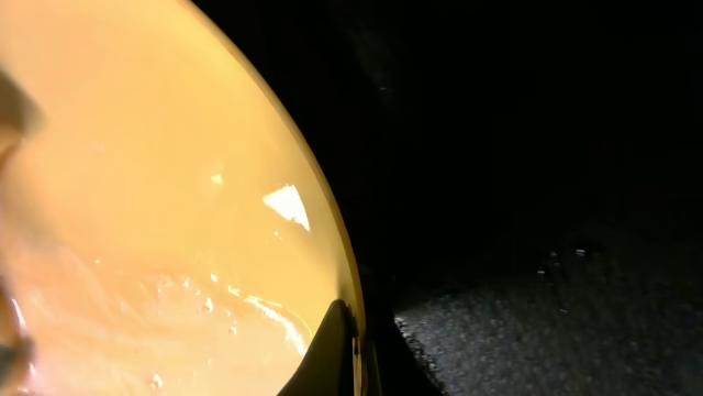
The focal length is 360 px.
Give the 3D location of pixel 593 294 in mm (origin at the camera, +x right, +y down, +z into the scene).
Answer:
(57, 23, 82)

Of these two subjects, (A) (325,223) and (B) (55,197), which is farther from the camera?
(B) (55,197)

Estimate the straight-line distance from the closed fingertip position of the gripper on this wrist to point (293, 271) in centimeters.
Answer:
2.1

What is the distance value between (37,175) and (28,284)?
0.046 metres

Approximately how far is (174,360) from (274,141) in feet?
0.286

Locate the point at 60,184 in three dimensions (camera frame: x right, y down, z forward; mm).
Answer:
(-92, -4, 113)

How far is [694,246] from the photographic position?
0.073 m

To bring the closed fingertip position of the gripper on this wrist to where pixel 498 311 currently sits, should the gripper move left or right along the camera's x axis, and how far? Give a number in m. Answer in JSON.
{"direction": "right", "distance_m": 0.038}

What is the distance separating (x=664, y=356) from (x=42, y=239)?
0.187 meters

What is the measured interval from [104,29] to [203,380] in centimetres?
11.1

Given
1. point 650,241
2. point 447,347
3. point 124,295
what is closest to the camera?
point 650,241

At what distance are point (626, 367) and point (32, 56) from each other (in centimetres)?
17.8

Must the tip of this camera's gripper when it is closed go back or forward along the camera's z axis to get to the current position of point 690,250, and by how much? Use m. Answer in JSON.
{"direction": "back", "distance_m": 0.021}

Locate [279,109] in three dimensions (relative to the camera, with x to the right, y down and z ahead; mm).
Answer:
(-17, -21, 87)

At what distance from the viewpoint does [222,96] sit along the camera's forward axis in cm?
9.1

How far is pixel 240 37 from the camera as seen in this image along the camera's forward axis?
0.083 m

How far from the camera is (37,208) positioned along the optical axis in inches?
4.68

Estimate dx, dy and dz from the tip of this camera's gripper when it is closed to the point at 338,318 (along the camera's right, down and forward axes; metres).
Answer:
(-0.002, -0.008, -0.016)

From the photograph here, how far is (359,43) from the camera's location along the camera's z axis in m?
0.077

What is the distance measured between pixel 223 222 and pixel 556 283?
0.286 ft

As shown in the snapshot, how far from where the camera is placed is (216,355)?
0.116 metres

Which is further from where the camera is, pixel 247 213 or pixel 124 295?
pixel 124 295

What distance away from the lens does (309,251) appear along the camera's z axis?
9.6cm

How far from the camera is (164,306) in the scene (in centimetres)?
11.6

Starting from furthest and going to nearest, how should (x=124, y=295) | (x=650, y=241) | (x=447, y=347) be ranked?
(x=124, y=295)
(x=447, y=347)
(x=650, y=241)

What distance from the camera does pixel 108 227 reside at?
113mm

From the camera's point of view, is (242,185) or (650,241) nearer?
(650,241)
